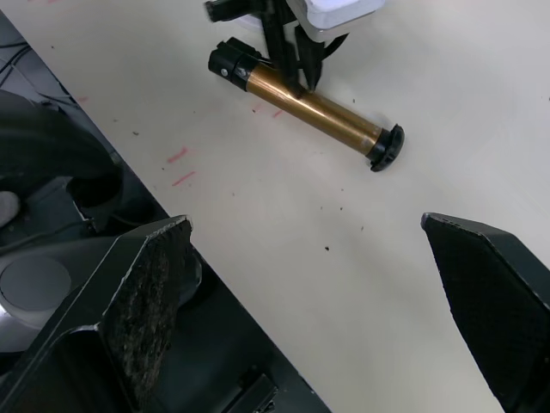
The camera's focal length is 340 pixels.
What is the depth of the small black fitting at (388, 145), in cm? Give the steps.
Real size ≈ 4.3 cm
Endpoints: (373, 171), (399, 127)
Apparent size = √((399 − 373)² + (171 − 127)²) = 51 px
Depth = focal length × real size ÷ apparent size = 340 × 4.3 ÷ 51 = 28.7 cm
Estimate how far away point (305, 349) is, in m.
0.257
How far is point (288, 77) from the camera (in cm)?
25.8
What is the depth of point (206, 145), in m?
0.286
